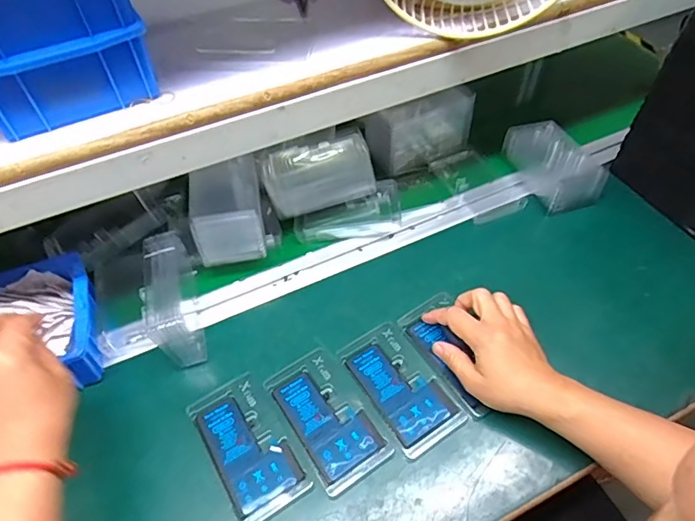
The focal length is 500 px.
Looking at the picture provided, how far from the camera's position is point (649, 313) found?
545 millimetres

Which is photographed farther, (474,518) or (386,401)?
(386,401)

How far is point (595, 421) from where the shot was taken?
16.74 inches

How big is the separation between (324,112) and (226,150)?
0.311ft

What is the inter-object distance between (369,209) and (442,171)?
0.126 metres

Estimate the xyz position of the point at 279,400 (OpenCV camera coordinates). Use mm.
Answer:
(-66, 136, 481)

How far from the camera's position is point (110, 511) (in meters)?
0.440

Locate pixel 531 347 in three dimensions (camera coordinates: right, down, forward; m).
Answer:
(0.176, 0.083, 0.473)

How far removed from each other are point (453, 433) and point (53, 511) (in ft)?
1.061

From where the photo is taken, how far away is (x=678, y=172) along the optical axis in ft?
1.934

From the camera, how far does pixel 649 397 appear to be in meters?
0.495

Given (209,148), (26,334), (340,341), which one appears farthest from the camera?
(340,341)

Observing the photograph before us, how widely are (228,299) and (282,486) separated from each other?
8.48 inches

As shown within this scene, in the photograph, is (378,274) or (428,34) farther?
(378,274)

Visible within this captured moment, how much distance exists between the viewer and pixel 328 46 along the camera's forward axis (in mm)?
462

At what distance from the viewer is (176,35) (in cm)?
45.2

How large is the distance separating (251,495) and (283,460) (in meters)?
0.039

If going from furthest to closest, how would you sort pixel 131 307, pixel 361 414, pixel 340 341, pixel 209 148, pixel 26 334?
pixel 131 307
pixel 340 341
pixel 361 414
pixel 209 148
pixel 26 334

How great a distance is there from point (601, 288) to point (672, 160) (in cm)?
17.9

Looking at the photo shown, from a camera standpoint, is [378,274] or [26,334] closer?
[26,334]

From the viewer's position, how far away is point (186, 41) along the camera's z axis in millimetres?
448

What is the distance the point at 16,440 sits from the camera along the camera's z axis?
0.339 m

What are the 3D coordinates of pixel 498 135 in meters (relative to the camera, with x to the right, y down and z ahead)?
(0.346, -0.286, 1.137)
